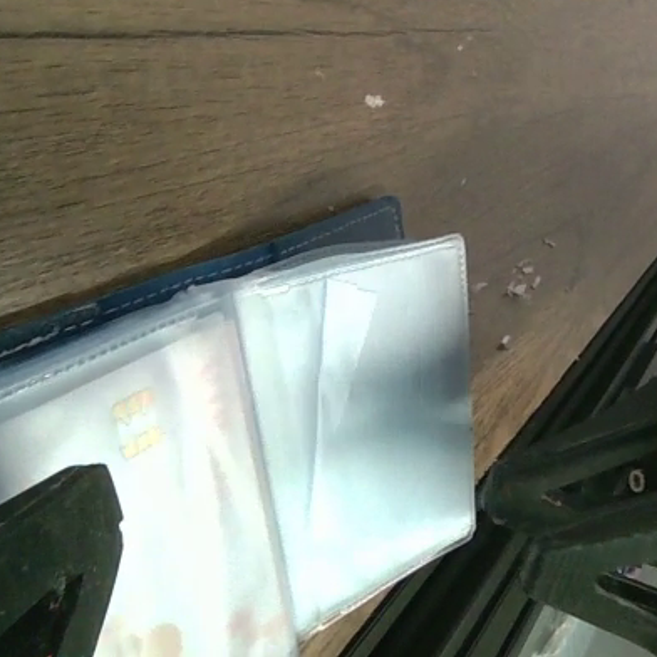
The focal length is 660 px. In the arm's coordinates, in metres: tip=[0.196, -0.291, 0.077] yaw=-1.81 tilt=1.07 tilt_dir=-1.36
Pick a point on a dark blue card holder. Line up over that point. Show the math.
Dark blue card holder: pixel (376, 222)
Where the gripper would land: (167, 440)
Error right in the picture ≈ 0.083 m
Error up in the picture ≈ 0.042 m
Picture right, in the arm's axes = (cos(yaw), sin(yaw)) = (cos(-1.81), sin(-1.81)) = (-0.237, -0.972)
Picture up, in the arm's axes = (-sin(yaw), cos(yaw)) = (0.972, -0.237)
Move = error right * picture right + error up * picture up = 0.083 * (-0.237, -0.972) + 0.042 * (0.972, -0.237) = (0.021, -0.091) m
Target = tip + move = (0.196, -0.291) + (0.021, -0.091) = (0.217, -0.382) m
Length of the move = sqrt(0.021^2 + (-0.091)^2) = 0.093 m
Lined up before the move (within 0.02 m)? 0.093 >= 0.02, so no
